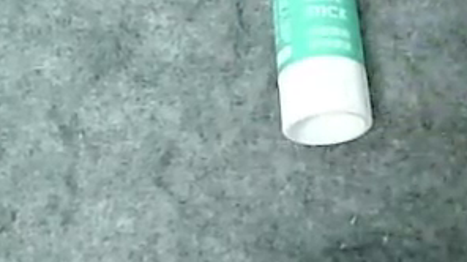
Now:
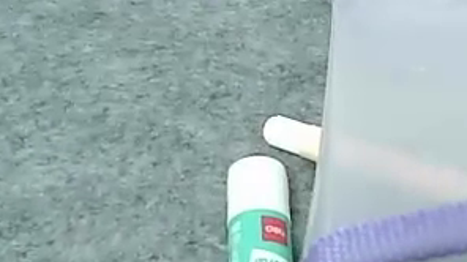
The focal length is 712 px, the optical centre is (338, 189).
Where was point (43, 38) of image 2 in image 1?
out of view
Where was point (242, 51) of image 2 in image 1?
out of view
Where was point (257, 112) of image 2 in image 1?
out of view
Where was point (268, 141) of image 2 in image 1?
out of view
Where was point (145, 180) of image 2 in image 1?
out of view
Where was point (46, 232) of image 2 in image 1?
out of view
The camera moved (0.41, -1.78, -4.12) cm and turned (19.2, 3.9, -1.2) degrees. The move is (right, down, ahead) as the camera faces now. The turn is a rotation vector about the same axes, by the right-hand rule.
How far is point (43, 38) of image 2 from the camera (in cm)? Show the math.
In image 1: out of view, so can't triangulate
Depth ≈ 28.1 cm
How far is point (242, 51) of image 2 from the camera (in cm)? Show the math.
In image 1: out of view, so can't triangulate
Depth ≈ 28.3 cm
